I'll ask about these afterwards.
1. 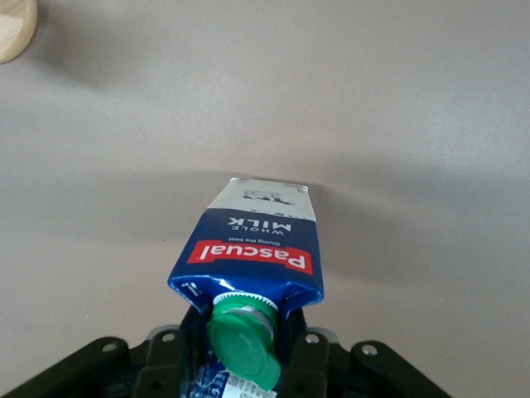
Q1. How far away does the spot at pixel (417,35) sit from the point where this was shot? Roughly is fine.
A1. 338 mm

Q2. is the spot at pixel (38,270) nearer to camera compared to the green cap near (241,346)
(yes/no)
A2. no

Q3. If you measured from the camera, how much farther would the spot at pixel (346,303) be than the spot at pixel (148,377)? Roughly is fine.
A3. 322 mm

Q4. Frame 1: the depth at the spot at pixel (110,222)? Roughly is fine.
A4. 397 mm

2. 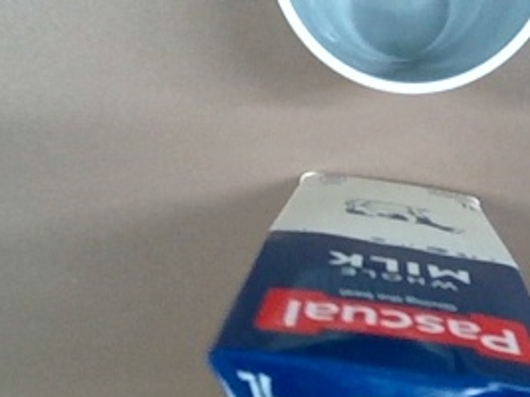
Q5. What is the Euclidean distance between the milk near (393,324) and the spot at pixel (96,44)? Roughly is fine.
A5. 207 mm

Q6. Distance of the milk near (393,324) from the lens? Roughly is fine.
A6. 159 mm

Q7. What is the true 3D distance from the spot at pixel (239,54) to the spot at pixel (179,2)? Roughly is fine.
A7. 30 mm

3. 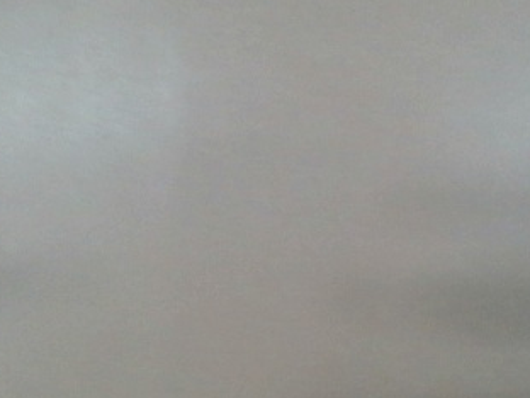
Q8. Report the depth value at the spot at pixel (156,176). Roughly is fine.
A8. 553 mm

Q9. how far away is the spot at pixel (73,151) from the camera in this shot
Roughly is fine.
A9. 554 mm

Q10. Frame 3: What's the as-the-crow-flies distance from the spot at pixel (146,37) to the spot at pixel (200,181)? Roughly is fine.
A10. 125 mm

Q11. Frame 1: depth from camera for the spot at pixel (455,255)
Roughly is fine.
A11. 391 mm

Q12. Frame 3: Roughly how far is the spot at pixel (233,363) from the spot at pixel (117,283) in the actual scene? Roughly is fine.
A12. 120 mm

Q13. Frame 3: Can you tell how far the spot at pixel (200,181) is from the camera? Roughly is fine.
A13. 552 mm

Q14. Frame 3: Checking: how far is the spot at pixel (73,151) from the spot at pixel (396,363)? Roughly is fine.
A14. 325 mm

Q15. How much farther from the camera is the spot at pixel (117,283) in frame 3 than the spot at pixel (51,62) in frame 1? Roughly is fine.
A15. 206 mm

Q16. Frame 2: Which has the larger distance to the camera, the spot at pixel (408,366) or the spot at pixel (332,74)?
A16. the spot at pixel (332,74)

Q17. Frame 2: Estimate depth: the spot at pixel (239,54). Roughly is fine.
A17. 315 mm

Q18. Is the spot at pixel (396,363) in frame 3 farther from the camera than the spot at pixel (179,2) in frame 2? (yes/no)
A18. yes

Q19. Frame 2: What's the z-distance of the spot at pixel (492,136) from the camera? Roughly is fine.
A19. 309 mm

